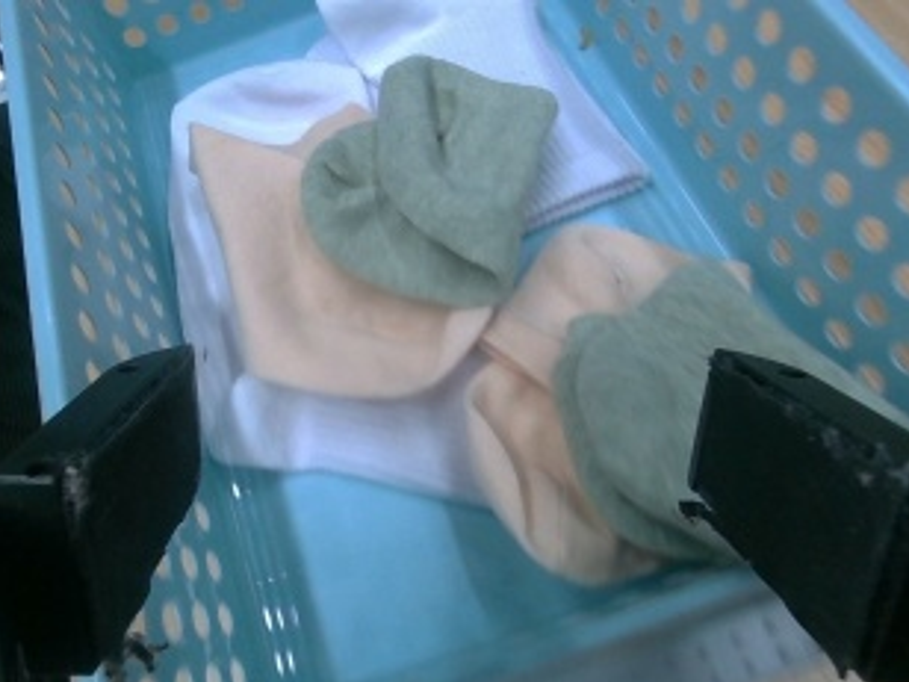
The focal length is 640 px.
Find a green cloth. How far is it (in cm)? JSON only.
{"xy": [420, 178], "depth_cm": 20.0}
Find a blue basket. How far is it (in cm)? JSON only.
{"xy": [349, 594], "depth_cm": 19.5}
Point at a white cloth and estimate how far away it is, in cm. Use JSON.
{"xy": [272, 426], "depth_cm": 20.5}
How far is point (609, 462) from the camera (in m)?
0.15
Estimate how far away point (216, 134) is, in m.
0.22
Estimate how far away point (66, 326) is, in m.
0.16
